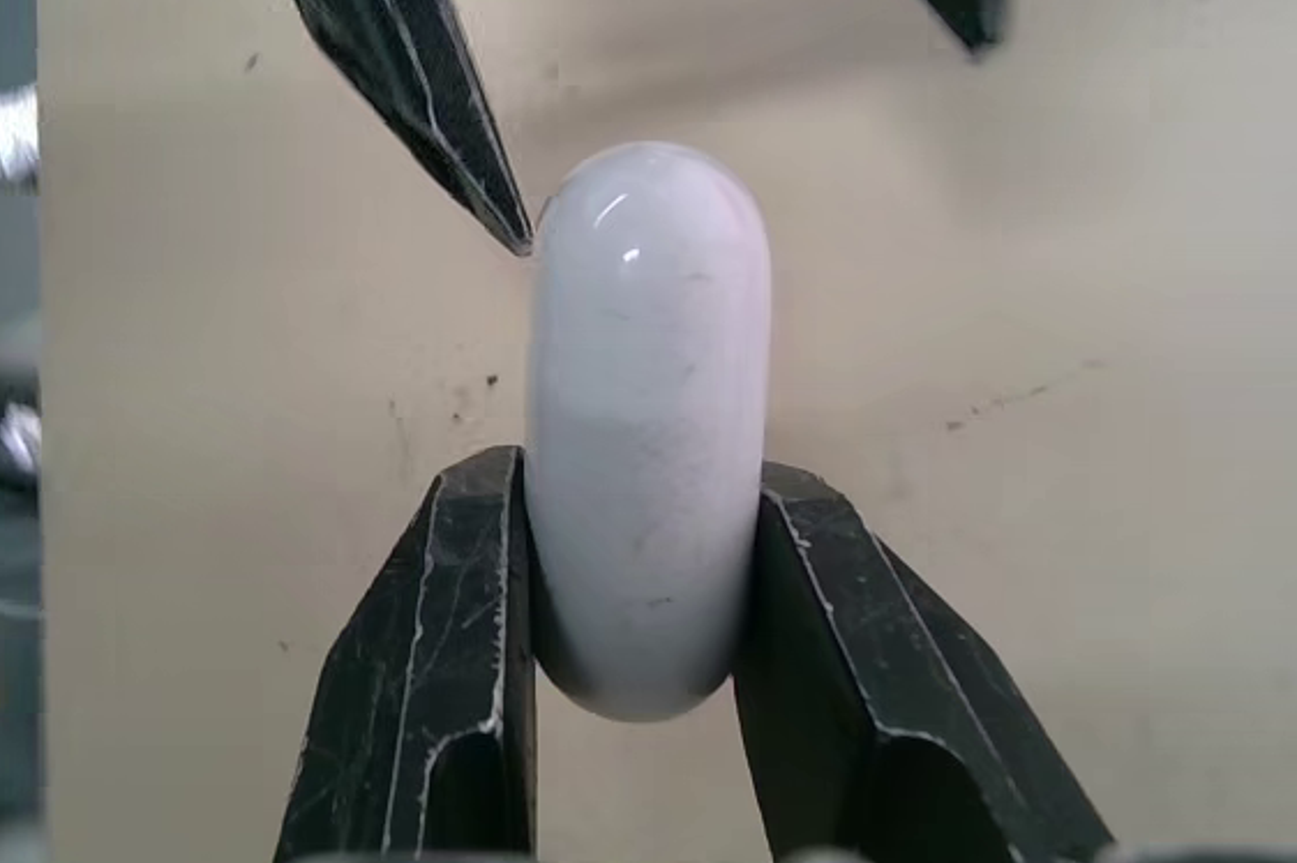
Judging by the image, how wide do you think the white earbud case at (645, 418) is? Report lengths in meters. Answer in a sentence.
The span of the white earbud case at (645, 418) from edge to edge is 0.020 m.
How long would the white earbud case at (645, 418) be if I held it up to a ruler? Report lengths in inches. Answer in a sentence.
Measured along its longest side, the white earbud case at (645, 418) is about 1.9 in.
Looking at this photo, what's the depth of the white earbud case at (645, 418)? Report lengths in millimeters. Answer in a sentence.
Measured from the camera, the white earbud case at (645, 418) is 72 mm away.
